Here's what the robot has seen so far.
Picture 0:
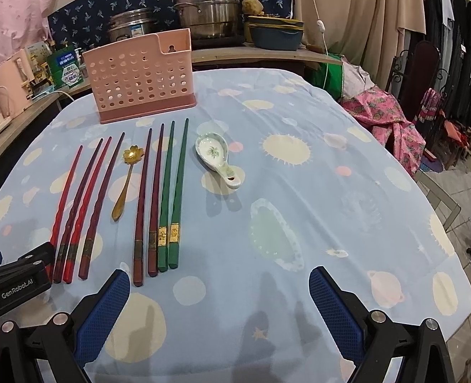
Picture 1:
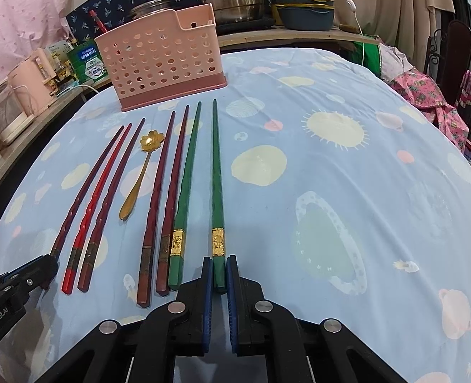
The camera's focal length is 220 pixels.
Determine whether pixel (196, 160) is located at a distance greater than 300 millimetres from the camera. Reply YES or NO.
NO
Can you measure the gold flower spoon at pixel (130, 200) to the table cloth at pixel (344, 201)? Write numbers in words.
one hundred sixty-five millimetres
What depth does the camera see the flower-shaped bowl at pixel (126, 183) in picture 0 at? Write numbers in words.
two hundred twenty-nine millimetres
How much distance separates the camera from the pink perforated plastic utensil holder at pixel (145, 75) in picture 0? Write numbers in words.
three hundred eight millimetres
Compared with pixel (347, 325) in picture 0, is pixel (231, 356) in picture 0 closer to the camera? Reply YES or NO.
NO
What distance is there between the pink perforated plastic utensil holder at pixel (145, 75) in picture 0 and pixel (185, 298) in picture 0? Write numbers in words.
three hundred thirty-five millimetres
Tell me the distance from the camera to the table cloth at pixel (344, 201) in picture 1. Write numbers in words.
one hundred forty-one millimetres
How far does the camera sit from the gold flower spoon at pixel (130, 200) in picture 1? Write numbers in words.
one hundred seventy millimetres
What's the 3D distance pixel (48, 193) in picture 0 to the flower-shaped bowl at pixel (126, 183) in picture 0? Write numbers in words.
one hundred thirty millimetres
